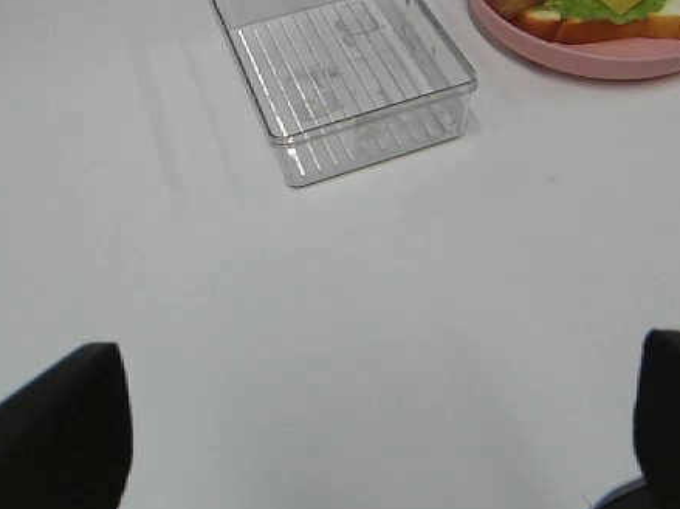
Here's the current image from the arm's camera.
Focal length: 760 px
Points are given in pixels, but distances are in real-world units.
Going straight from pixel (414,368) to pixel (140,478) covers 0.140 m.
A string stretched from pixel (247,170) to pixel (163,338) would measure 0.124 m.
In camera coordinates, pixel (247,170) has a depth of 0.488 m.
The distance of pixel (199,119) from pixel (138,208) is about 0.081 m.
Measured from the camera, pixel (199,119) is 0.518 m away.
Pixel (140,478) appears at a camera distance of 0.376 m.
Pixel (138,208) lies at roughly 0.476 m from the camera.
